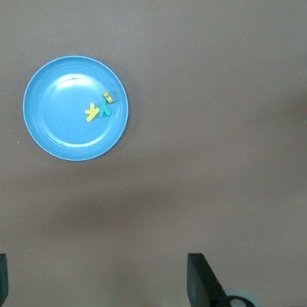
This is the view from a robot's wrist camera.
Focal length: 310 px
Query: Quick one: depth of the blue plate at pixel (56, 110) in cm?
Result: 59.4 cm
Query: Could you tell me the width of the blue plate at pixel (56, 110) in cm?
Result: 20.1 cm
